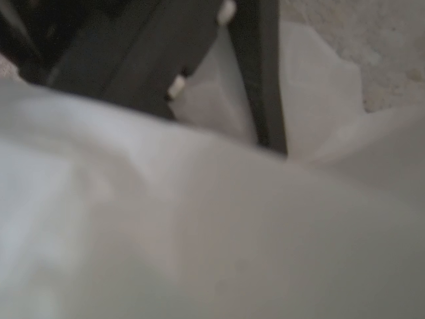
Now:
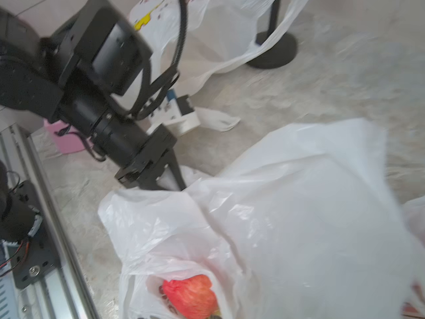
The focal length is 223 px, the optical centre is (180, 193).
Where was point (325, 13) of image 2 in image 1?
out of view
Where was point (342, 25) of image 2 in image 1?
out of view
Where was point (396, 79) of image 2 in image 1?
out of view
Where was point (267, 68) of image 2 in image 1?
out of view
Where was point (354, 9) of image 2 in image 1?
out of view
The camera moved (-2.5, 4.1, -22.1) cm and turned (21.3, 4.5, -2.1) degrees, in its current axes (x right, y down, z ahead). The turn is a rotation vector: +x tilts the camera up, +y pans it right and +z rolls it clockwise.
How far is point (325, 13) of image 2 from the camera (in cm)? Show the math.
In image 1: out of view, so can't triangulate
Depth by eye ≈ 51.0 cm
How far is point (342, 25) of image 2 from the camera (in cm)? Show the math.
In image 1: out of view, so can't triangulate
Depth by eye ≈ 48.1 cm
